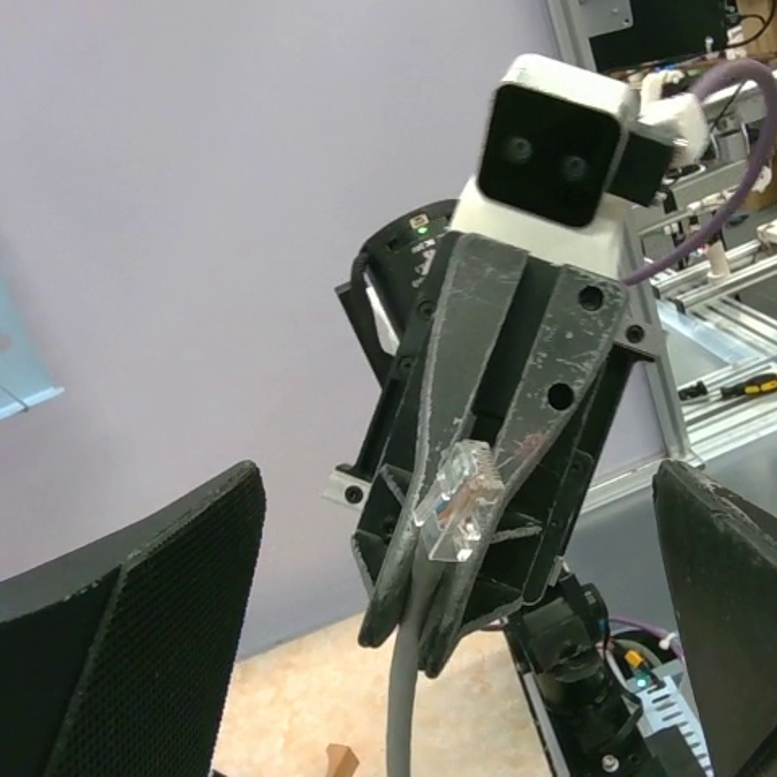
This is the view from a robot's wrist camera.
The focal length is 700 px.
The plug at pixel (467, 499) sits 0.020 meters from the gripper's fingertips.
